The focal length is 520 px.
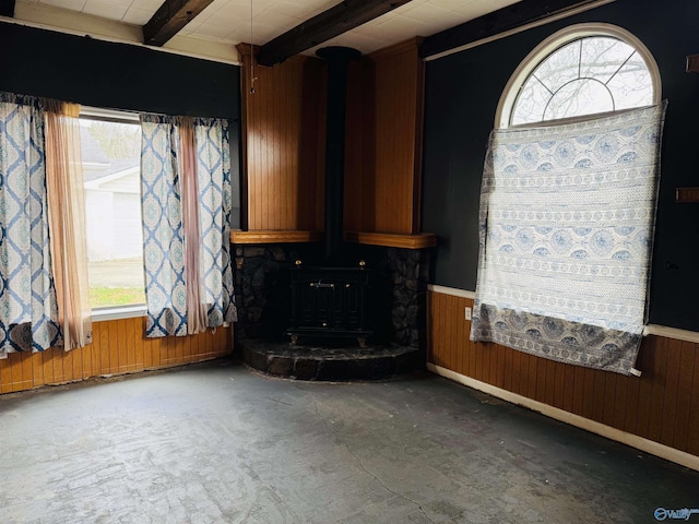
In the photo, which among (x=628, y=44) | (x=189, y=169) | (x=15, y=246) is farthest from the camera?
(x=189, y=169)

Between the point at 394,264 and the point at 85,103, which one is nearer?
the point at 85,103

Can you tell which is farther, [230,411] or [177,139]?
[177,139]

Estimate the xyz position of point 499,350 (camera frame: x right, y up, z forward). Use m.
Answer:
(1.19, -0.71, 4.16)

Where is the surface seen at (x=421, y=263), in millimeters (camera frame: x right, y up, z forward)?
(642, -15, 4707)

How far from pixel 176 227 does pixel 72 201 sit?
85 cm

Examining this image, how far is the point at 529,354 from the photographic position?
3.93 meters

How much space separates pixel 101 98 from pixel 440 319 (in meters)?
3.39

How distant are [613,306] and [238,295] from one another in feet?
10.6

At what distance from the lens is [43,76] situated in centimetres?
400

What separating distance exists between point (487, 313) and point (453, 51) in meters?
2.22

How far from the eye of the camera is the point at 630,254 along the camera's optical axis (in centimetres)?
328

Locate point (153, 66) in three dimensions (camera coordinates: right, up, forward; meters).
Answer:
(-1.67, 1.67, 4.48)

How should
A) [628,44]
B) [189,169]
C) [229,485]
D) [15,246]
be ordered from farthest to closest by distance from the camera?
1. [189,169]
2. [15,246]
3. [628,44]
4. [229,485]

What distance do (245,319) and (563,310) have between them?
287cm

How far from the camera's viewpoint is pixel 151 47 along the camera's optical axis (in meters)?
4.45

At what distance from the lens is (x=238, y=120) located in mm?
4945

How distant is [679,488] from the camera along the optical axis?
2.84 meters

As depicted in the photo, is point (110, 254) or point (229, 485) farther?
point (110, 254)

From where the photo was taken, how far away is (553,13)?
3621 millimetres

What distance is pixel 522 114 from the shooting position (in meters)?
4.01

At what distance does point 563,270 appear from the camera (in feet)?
12.0

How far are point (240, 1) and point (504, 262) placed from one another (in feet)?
9.11
